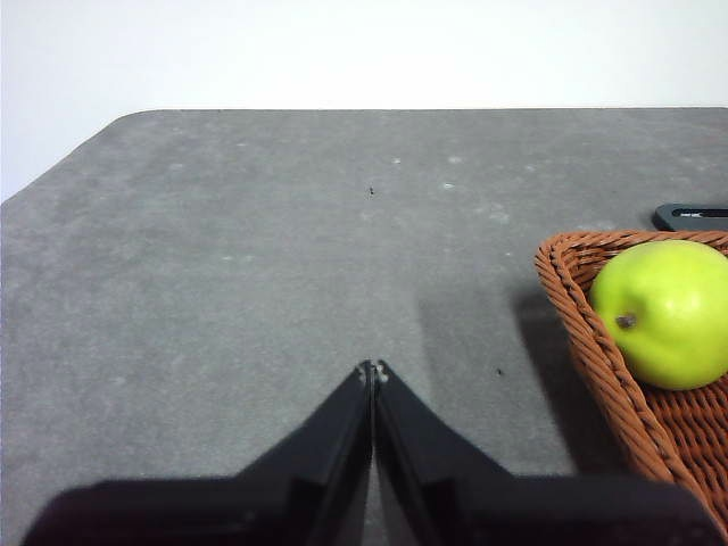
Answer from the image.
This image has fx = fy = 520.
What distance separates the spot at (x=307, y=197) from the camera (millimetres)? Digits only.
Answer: 489
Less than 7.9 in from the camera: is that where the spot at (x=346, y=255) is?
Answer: Nope.
